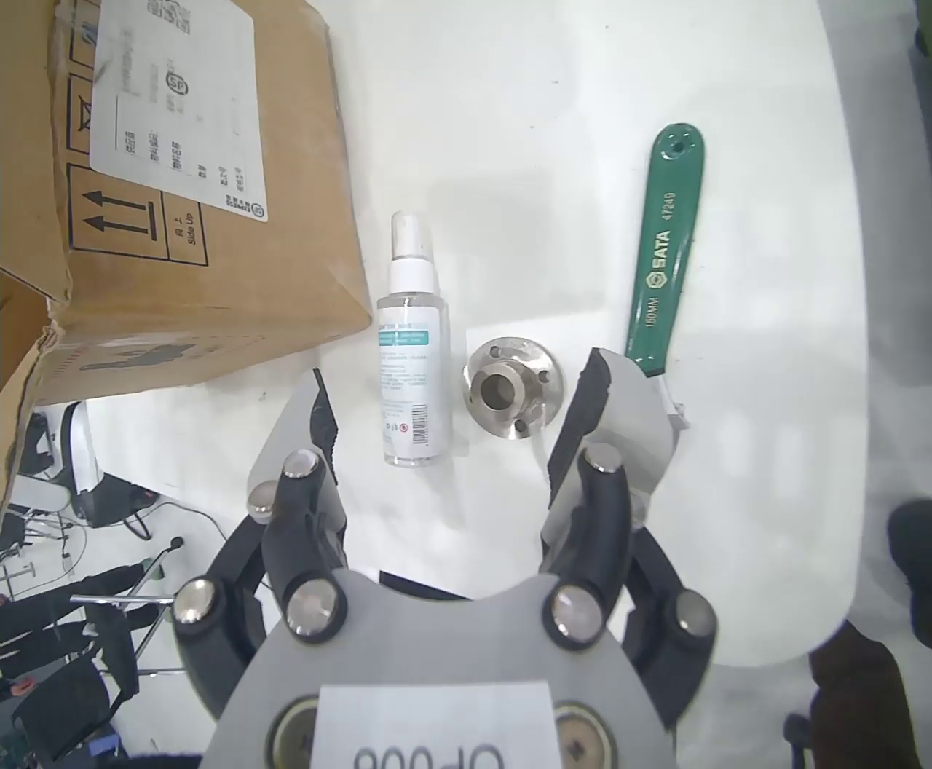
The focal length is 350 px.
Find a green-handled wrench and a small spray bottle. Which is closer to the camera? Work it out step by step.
Green-handled wrench: pixel (666, 240), depth: about 14.2 cm
Small spray bottle: pixel (409, 352), depth: about 18.5 cm
Comparison: 14.2 < 18.5
Closer to the camera: green-handled wrench
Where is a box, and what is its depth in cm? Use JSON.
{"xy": [219, 291], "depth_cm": 15.6}
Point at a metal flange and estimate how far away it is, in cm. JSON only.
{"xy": [513, 397], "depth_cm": 17.6}
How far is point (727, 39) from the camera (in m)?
0.13
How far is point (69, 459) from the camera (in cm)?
169.6
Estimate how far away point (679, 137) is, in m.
0.14
